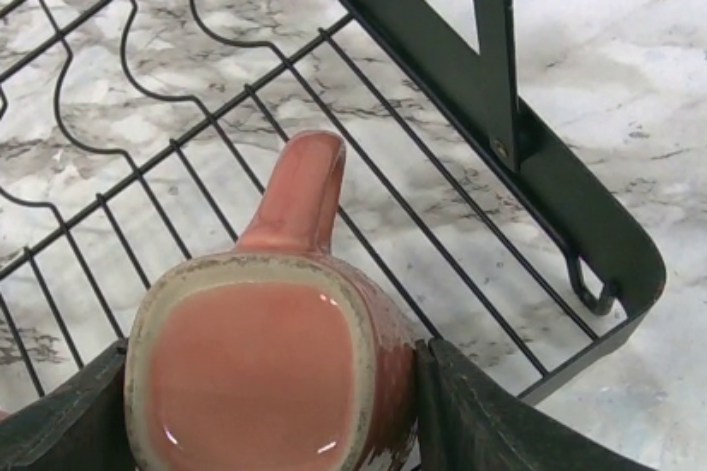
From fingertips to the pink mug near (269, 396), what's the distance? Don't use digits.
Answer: thirty-five millimetres
